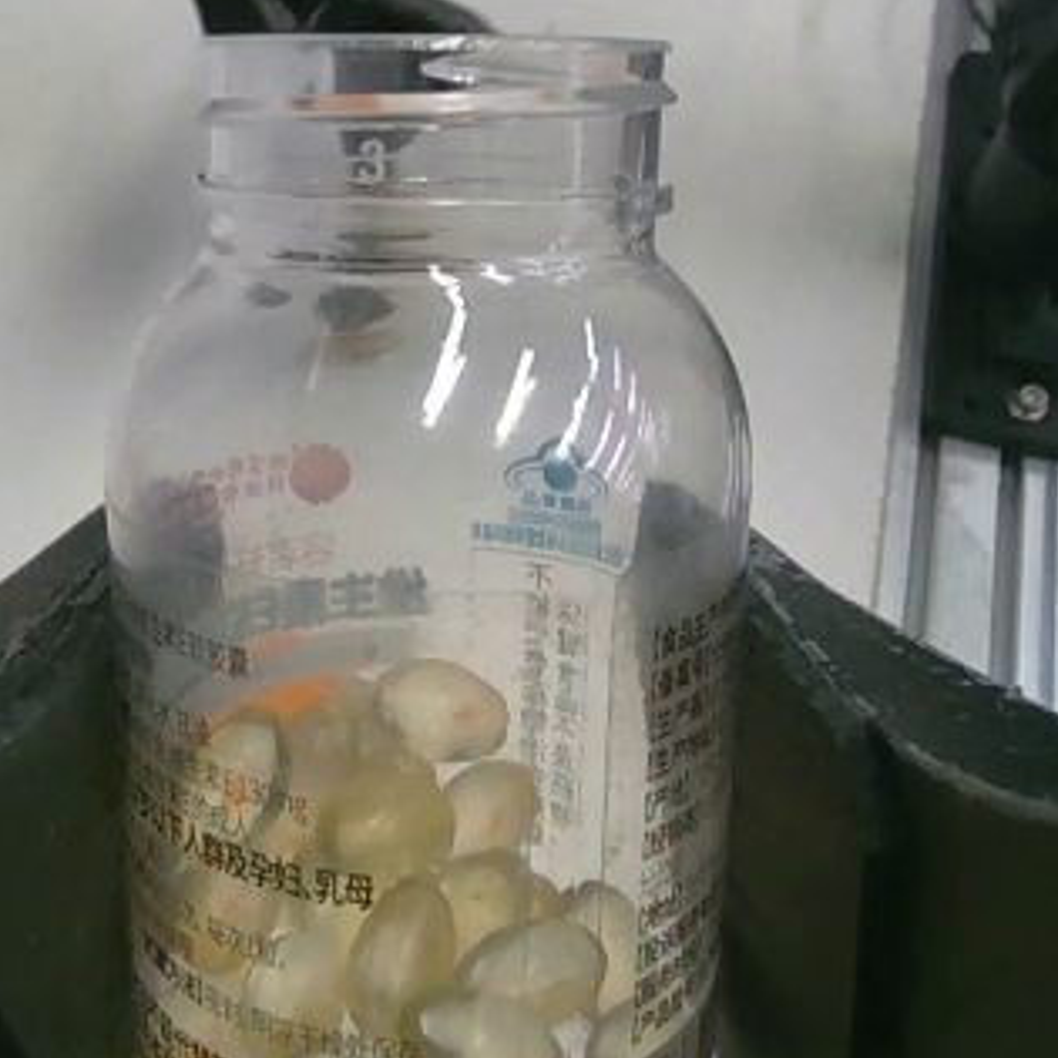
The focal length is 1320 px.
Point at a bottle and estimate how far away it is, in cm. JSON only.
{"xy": [431, 455], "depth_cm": 9.1}
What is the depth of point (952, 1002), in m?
0.063
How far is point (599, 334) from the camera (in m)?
0.095
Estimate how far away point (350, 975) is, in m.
0.091
